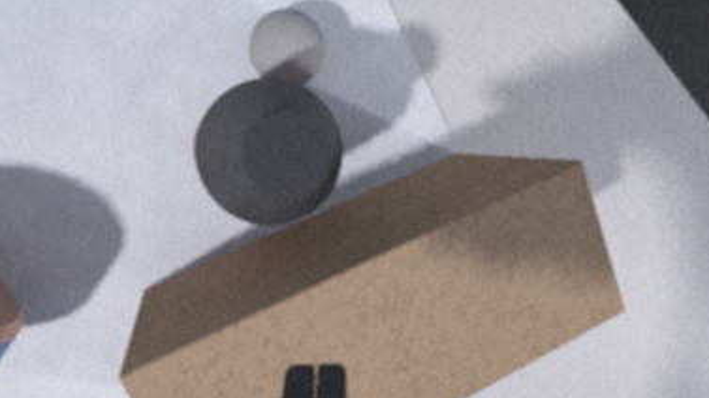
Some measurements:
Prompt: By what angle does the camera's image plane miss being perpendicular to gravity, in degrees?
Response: 18

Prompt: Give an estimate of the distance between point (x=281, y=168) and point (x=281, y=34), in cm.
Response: 10

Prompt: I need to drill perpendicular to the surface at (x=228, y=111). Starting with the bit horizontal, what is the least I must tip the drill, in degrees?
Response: 35

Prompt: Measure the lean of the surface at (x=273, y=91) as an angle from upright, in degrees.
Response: 35

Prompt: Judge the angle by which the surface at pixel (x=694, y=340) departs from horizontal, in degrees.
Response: 0

